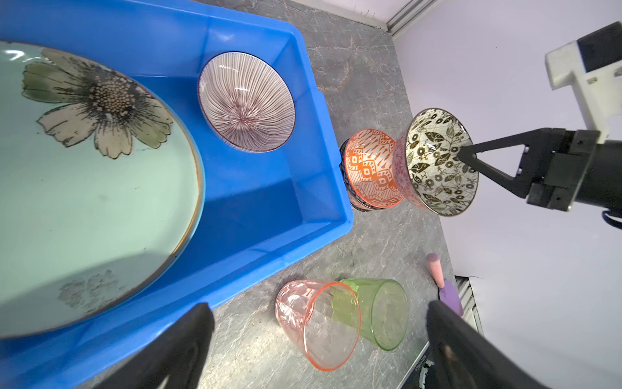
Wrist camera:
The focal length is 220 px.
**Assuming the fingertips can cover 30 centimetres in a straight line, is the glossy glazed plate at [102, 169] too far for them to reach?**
No.

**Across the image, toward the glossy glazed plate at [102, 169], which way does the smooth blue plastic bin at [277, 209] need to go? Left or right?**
Left.

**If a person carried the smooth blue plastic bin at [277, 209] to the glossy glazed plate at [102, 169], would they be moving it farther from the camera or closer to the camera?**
Closer.

